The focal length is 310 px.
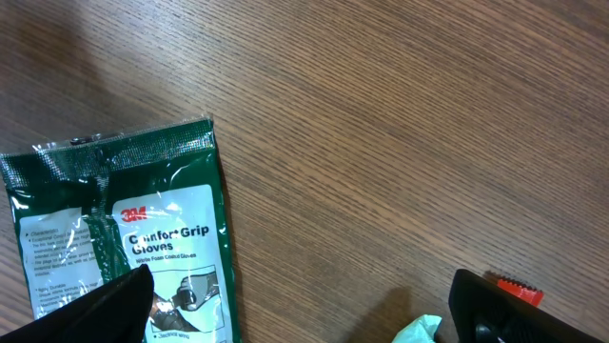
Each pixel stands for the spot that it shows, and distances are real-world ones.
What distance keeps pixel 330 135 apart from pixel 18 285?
23.1cm

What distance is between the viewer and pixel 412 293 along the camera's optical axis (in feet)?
0.624

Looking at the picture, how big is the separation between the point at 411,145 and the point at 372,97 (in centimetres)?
3.6

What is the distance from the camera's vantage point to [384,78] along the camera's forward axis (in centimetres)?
18.1

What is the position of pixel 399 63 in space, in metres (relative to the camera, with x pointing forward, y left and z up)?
(0.179, -0.057, 0.063)

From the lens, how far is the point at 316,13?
180 millimetres

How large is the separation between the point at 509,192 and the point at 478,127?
4.4 cm

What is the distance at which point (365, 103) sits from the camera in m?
0.182

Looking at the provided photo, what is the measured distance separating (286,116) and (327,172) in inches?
1.65

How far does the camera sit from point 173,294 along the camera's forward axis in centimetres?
18.5

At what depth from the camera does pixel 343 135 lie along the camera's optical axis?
0.606 ft

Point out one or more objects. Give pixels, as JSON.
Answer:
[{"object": "small red packet", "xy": [514, 286]}]

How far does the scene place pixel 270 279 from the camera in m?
0.195

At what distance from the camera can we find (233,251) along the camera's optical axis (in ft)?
0.640

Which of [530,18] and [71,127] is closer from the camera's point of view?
[530,18]

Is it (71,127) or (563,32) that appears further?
(71,127)

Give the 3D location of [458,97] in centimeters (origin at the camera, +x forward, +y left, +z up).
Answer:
(17.9, -9.1, 4.3)
